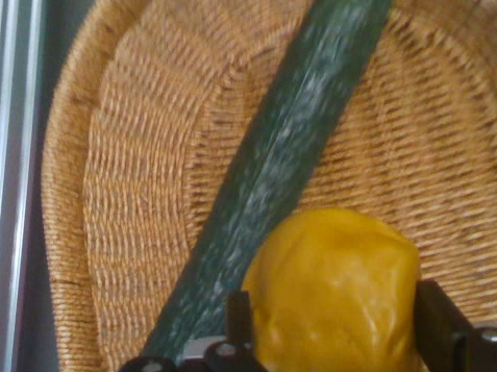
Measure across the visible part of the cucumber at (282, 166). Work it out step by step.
True size ≈ 3.6 cm
Opposite edges: (239, 145), (307, 179)
Size in pixels = sqrt((307 - 239)^2 + (179 - 145)^2) = 76 px
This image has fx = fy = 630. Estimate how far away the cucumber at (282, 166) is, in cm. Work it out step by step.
Distance from the camera = focal length * true size / size in pixels = 630 * 3.6 / 76 = 29.8 cm
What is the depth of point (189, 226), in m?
0.354
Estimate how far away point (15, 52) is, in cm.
47.4
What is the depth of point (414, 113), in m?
0.309
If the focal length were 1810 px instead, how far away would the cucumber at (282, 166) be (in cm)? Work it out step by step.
Distance from the camera = focal length * true size / size in pixels = 1810 * 3.6 / 76 = 85.7 cm
